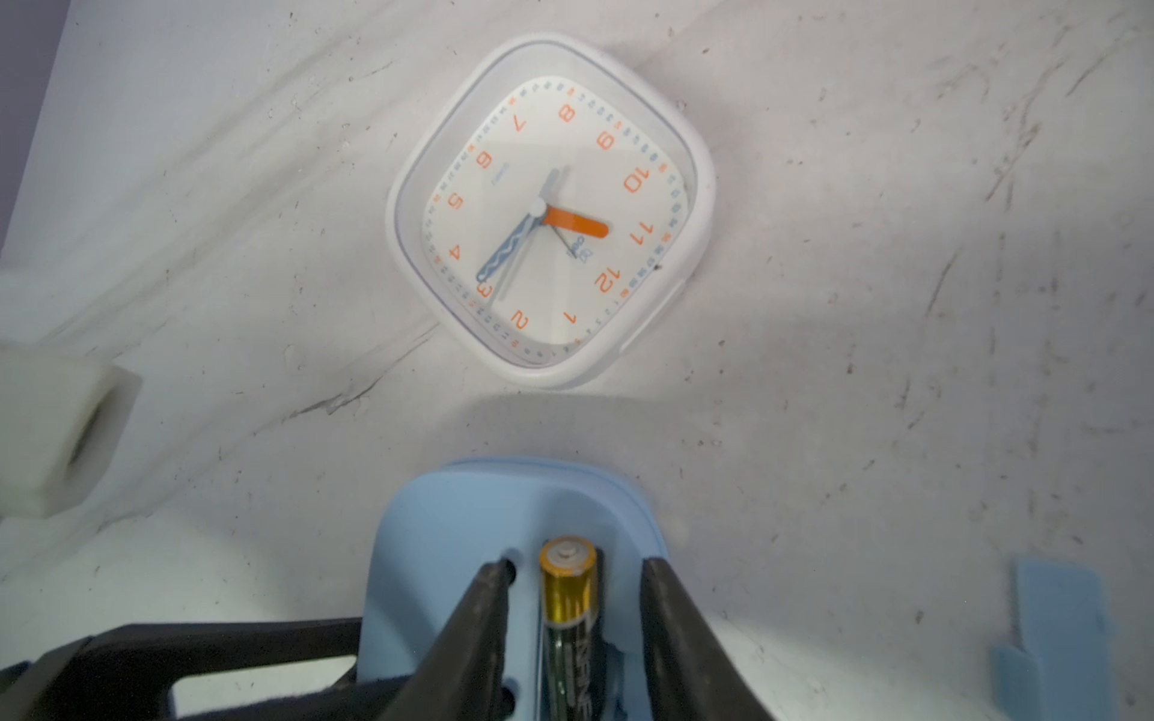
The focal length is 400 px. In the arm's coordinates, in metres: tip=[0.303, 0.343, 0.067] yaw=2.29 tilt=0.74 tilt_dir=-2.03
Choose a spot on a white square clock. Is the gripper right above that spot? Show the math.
White square clock: at (549, 212)
Going straight down, the gripper lands at: (572, 582)
Error right in the picture: about -0.011 m
Error up in the picture: about 0.096 m
Picture right, in the arm's axes = (cos(yaw), sin(yaw)) = (cos(2.29), sin(2.29)) = (-0.659, 0.752)
Picture up, in the arm's axes = (-sin(yaw), cos(yaw)) = (-0.752, -0.659)
Move = error right * picture right + error up * picture up = -0.011 * (-0.659, 0.752) + 0.096 * (-0.752, -0.659) = (-0.065, -0.072) m
Target = tip + move = (0.303, 0.343) + (-0.065, -0.072) = (0.238, 0.271) m
Length of the move = sqrt((-0.065)^2 + (-0.072)^2) = 0.097 m
Lined up (within 0.02 m)? 0.097 >= 0.02, so no
